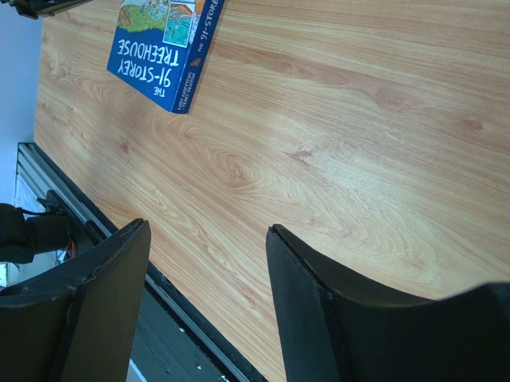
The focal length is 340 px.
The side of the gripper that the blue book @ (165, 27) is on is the left.
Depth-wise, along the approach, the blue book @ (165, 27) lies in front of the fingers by 10 inches.
